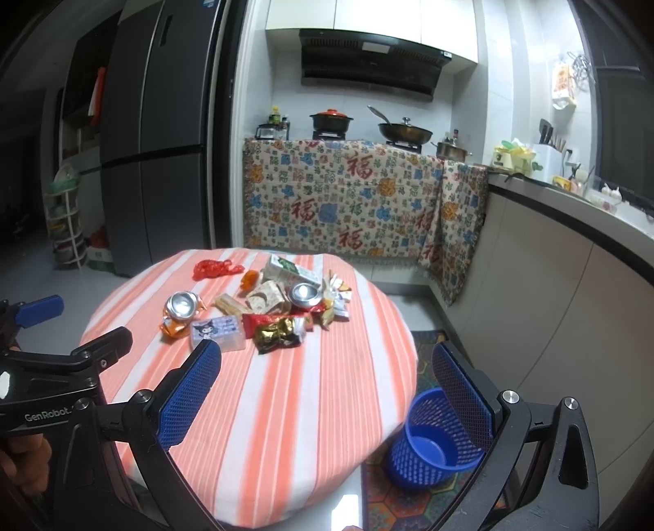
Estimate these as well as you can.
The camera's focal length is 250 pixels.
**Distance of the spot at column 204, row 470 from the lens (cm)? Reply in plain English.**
The spot at column 204, row 470 is at a depth of 15.0 cm.

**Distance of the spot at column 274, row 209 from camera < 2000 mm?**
Yes

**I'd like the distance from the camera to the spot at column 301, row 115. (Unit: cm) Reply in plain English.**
The range from the camera to the spot at column 301, row 115 is 150.6 cm.

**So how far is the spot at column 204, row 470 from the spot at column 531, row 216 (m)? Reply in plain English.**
Straight-line distance, the spot at column 204, row 470 to the spot at column 531, row 216: 0.895 m.

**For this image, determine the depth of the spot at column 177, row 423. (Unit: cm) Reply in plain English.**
The spot at column 177, row 423 has a depth from the camera of 6.0 cm.

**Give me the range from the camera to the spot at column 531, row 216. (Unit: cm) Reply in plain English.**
Along the camera's viewing axis, the spot at column 531, row 216 is 55.5 cm out.

